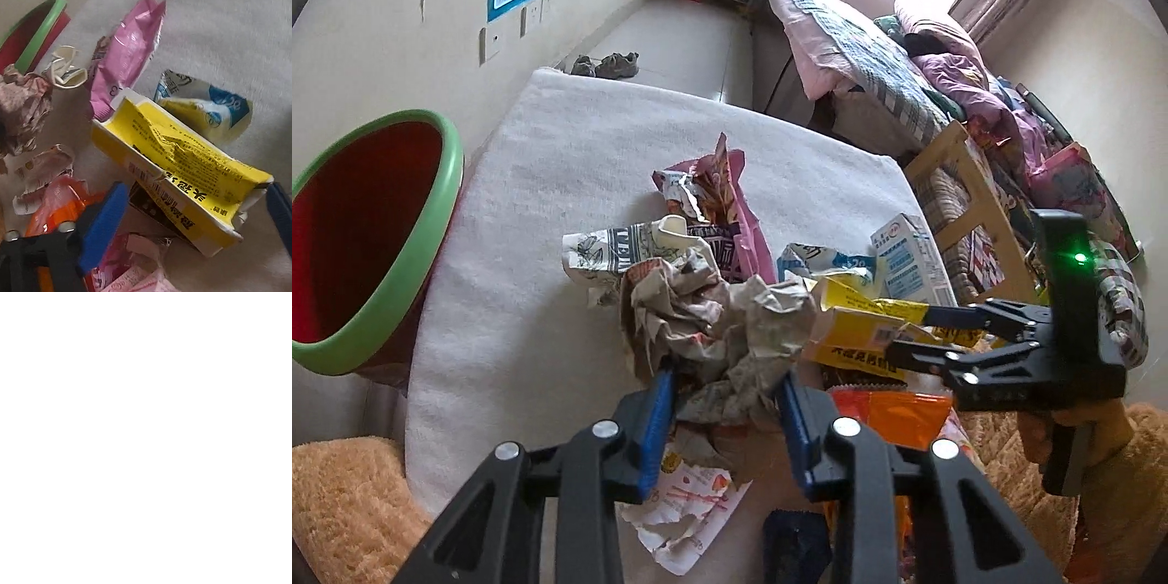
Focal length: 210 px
Please report the distance between the lens and the yellow carton located at [182, 163]. (in cm) Roughly is fine. Say it as you would aloud. Twelve centimetres.
the blue-and-white pouch located at [213, 112] further than 30 centimetres from cam
Write 1 for yes and 0 for no. 0
Relative to the camera, is point [195, 70] farther off than point [160, 199]? Write 1 for yes and 0 for no. 1
Need depth of point [233, 2] from the camera. (in cm) Roughly is fine. Say it as you would aloud. Twenty centimetres.
What's the z-distance of point [65, 198] from the camera? (in cm) Roughly is fine. Say it as you would aloud. Seventeen centimetres.
What is the true 3D distance from the blue-and-white pouch located at [213, 112] to the yellow carton located at [182, 163]? (in cm) Roughly is fine. Say it as you would aloud. Five centimetres.
Is point [52, 13] nearer than 61 centimetres to the camera or not? Write 1 for yes and 0 for no. 1
